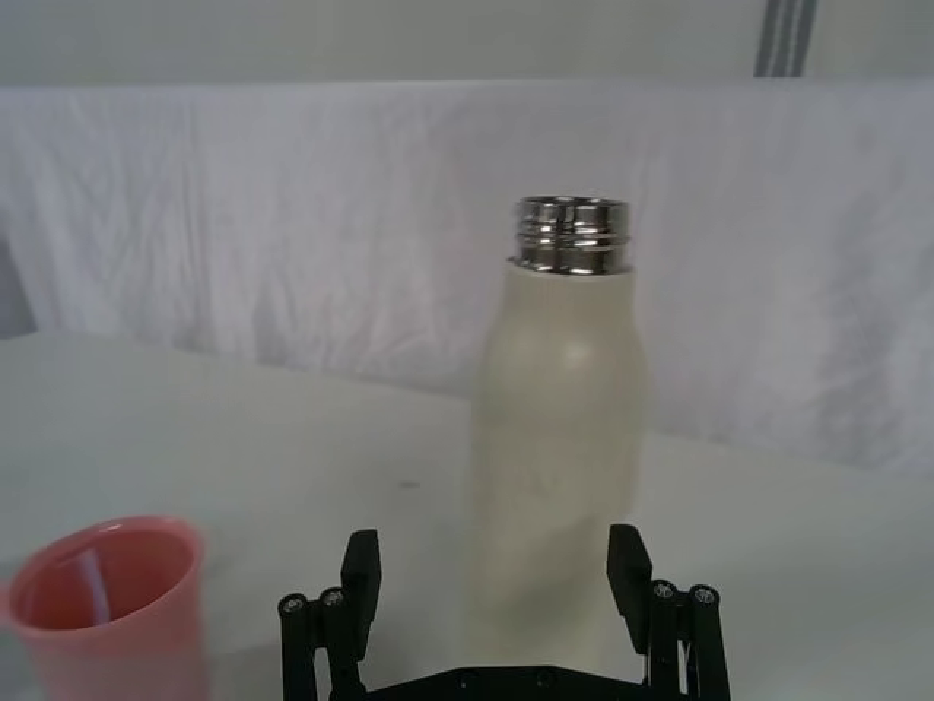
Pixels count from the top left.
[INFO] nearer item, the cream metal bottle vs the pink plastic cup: the cream metal bottle
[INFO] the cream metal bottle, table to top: 22.6 centimeters
